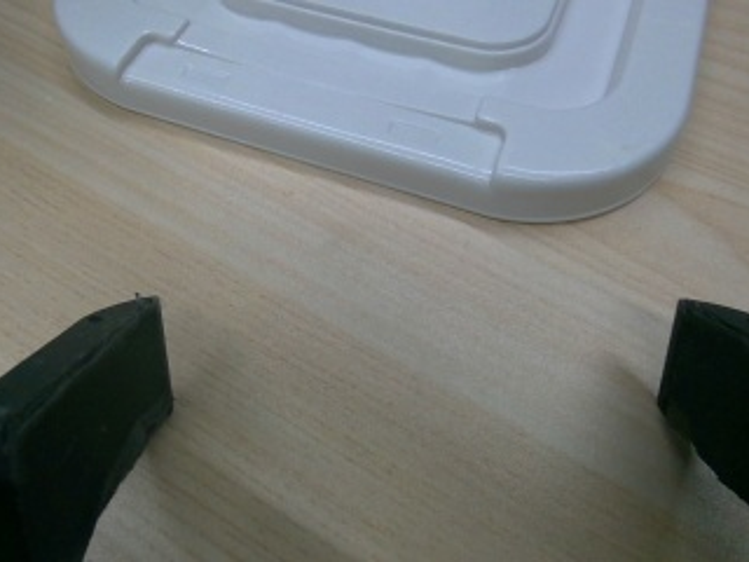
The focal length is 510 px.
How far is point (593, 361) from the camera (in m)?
0.100
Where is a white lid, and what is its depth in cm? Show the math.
Pixel: (389, 80)
Endpoints: (136, 111), (686, 111)
Span in the image = 686 - 136 = 550 px
Physical span ≈ 13.2 cm
Depth = focal length × physical span / span in the image = 510 × 13.2 / 550 = 12.2 cm
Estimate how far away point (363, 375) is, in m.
0.099
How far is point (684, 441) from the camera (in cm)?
9.3
